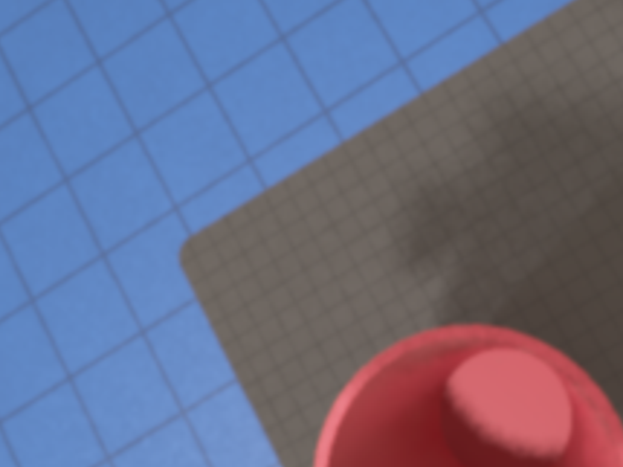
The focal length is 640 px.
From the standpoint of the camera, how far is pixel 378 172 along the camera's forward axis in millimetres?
275

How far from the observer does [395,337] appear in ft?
0.875

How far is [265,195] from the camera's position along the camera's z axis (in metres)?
0.294

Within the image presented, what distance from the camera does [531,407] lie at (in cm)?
23.9

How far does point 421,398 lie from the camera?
23.0 centimetres

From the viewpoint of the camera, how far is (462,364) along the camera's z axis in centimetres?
25.0

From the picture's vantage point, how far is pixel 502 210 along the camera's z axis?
0.831 feet

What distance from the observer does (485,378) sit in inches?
9.73

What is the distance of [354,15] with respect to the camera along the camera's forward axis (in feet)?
0.937
